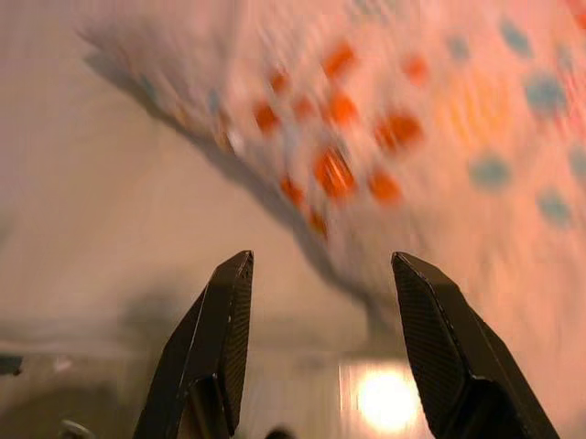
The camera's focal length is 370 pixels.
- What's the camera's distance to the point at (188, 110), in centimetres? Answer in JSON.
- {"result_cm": 39.5}
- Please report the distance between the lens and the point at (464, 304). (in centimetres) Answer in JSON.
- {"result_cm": 8.4}
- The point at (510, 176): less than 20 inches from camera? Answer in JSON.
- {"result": true}
